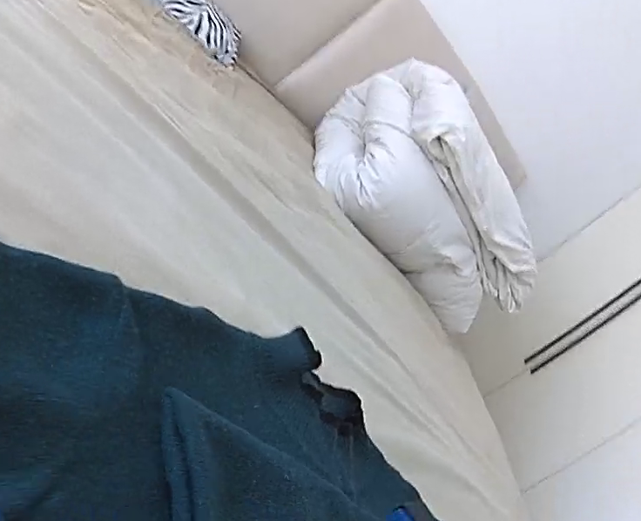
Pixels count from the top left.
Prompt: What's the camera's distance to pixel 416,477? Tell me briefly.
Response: From the lens, pixel 416,477 is about 527 mm away.

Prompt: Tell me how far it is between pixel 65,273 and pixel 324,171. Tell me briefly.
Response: Going straight from pixel 65,273 to pixel 324,171 covers 1174 mm.

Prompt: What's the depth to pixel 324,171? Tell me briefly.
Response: The z-distance from the camera to pixel 324,171 is 1362 mm.

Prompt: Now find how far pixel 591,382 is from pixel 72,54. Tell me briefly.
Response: distance from pixel 72,54 to pixel 591,382 is roughly 2122 mm

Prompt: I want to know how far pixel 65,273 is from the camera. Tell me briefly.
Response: The picture puts pixel 65,273 at a depth of 219 mm.

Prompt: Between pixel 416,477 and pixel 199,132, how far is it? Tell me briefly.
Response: Pixel 199,132 and pixel 416,477 sit about 475 mm from each other.

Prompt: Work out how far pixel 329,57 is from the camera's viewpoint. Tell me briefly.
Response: The camera is separated from pixel 329,57 by 1660 mm.

